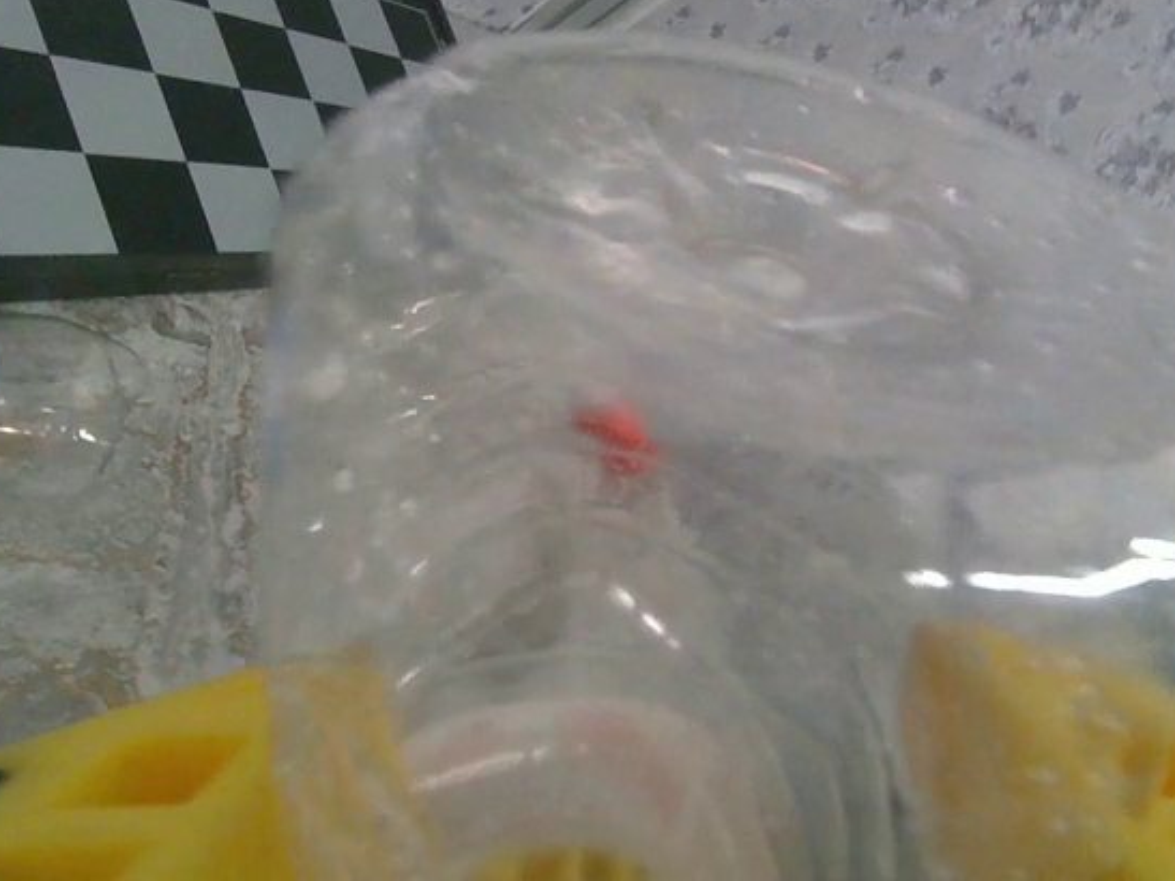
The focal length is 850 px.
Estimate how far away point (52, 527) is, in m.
0.287
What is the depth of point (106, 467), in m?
0.308
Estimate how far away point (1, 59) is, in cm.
29.0
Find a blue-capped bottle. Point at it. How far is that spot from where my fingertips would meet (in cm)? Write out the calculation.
Where the fingertips would meet: pixel (645, 683), depth ~ 9.3 cm
Blue-capped bottle: pixel (37, 392), depth ~ 29.9 cm
Ahead = object depth - fingertip depth = 29.9 - 9.3 = 20.6 cm
Right of the fingertips ~ -21.5 cm
Down from the fingertips ~ -2.6 cm
Total distance = sqrt(ahead**2 + right**2 + down**2) = sqrt(20.6**2 + (-21.5)**2 + (-2.6)**2) = 29.9 cm
